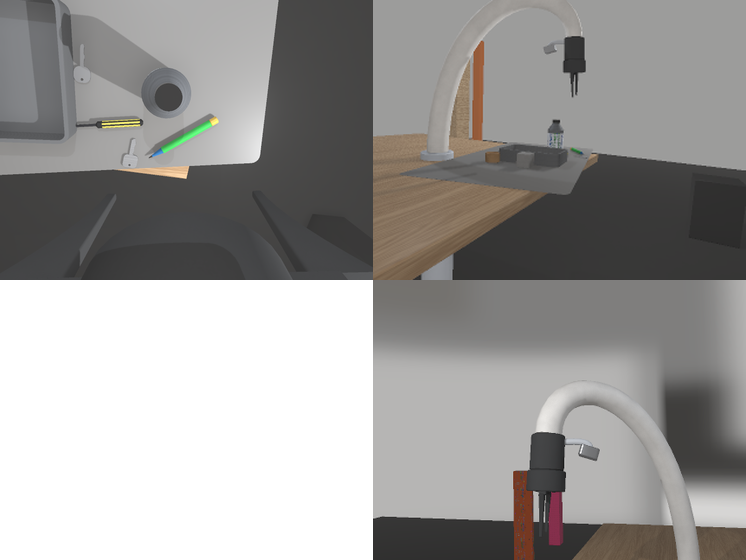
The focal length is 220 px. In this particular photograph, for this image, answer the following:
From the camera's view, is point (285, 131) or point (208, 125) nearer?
point (208, 125)

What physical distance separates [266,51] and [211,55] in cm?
9.3

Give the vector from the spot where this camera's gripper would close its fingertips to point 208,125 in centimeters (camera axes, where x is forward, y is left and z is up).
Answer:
(20.3, -3.9, 6.7)

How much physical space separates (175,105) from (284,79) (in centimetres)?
102.8

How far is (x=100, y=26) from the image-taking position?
32.2 centimetres

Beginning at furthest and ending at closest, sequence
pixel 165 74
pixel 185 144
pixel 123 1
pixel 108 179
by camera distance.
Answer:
1. pixel 108 179
2. pixel 185 144
3. pixel 123 1
4. pixel 165 74

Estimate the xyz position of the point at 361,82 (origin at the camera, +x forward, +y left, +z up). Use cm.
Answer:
(117.0, -91.4, 29.9)

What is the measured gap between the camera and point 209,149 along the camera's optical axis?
404 millimetres

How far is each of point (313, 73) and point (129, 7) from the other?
108.2 centimetres

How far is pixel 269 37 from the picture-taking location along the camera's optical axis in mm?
360

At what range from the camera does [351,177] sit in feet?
4.419

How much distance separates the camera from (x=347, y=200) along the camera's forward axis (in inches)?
54.98

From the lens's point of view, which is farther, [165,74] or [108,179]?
[108,179]

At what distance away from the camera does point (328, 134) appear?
1.235 meters

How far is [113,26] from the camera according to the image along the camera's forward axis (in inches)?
12.78

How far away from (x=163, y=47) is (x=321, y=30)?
1.052 meters

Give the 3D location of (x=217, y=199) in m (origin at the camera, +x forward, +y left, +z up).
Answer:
(1.259, -0.173, -0.334)

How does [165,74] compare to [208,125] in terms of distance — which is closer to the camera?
[165,74]

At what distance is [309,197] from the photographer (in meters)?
1.348

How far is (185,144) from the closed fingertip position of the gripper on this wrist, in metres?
0.223

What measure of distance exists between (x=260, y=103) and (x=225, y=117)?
66mm

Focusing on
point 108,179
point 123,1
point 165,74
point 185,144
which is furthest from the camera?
point 108,179

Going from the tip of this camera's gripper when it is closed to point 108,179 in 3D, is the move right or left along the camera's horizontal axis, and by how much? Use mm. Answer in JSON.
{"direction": "left", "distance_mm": 395}

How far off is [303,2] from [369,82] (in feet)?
1.848

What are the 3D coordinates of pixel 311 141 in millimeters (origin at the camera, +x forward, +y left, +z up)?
(1234, -693, -7)

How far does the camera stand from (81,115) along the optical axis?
1.166 ft
